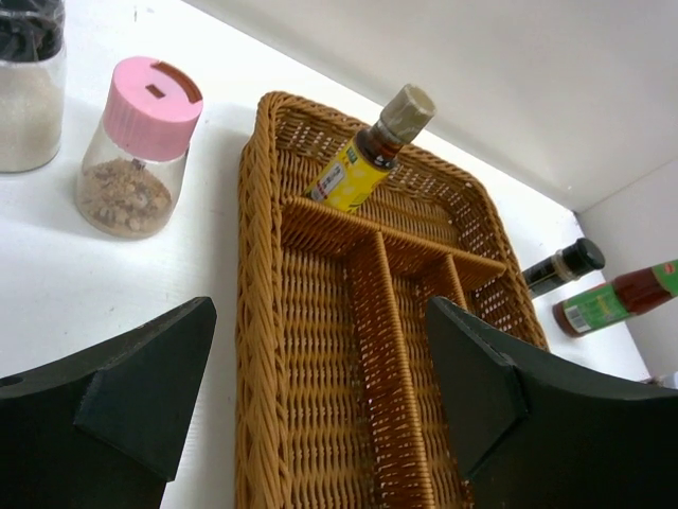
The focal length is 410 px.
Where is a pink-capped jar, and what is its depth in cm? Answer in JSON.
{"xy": [130, 177], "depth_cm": 23.9}
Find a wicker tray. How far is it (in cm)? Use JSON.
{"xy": [342, 428], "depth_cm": 29.0}
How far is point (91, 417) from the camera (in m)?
0.077
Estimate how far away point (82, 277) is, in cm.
25.3
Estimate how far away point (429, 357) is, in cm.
37.4
